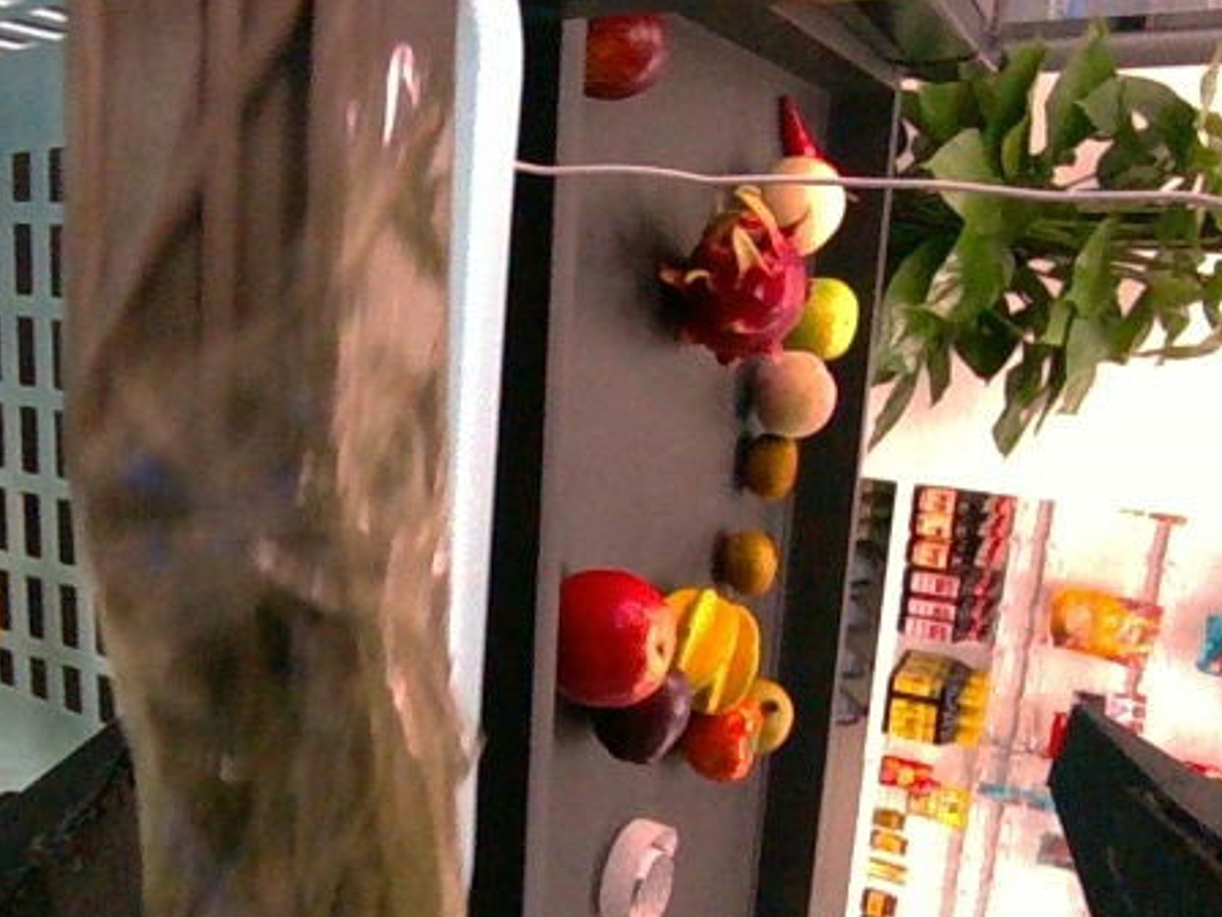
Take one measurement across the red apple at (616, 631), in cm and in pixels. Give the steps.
Actual span: about 9.6 cm
Opposite edges: (616, 571), (616, 705)
Apparent span = 705 - 571 = 134 px
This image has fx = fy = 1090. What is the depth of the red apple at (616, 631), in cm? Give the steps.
Distance from the camera = focal length * actual span / apparent span = 1090 * 9.6 / 134 = 78.1 cm
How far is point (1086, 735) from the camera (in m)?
0.094
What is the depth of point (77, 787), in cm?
8.7
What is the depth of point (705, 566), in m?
1.064
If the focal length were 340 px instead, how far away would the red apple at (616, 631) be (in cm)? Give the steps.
Distance from the camera = focal length * actual span / apparent span = 340 * 9.6 / 134 = 24.4 cm
